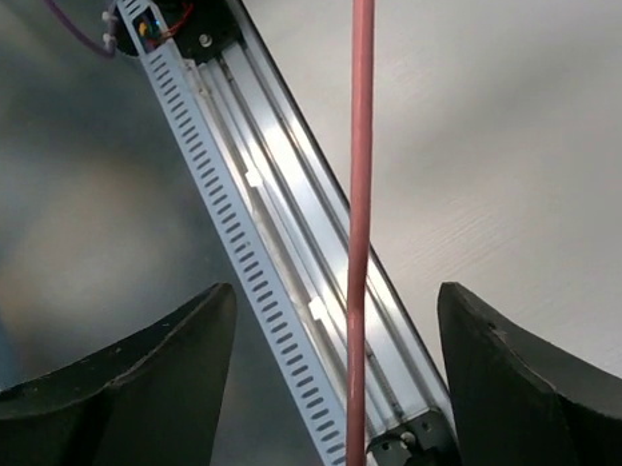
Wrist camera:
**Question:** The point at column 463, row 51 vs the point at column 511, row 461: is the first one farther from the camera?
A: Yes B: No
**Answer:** A

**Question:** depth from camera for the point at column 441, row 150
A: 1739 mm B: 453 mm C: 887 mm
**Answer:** B

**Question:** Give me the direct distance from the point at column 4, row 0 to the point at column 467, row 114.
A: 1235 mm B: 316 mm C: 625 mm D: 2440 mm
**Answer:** C

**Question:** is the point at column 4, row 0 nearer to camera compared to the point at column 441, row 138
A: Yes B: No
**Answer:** B

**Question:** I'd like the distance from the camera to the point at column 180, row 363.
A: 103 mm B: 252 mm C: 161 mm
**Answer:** A

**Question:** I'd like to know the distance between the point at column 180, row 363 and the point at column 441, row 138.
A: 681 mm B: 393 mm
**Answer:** B

